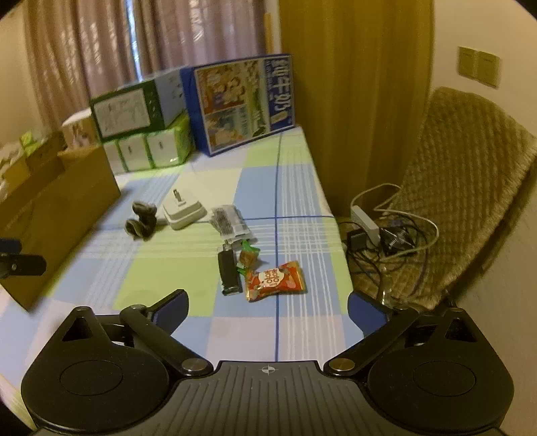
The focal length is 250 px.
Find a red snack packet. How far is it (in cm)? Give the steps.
Pixel: (286, 277)
Opposite edges: (247, 286), (302, 274)
Apparent size = √((302 − 247)² + (286 − 274)²) = 56 px
True size ≈ 6.8 cm
Depth = focal length × true size ÷ apparent size = 250 × 6.8 ÷ 56 = 30.4 cm
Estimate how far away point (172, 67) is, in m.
1.217
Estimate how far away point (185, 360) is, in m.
0.059
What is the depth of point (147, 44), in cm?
106.8
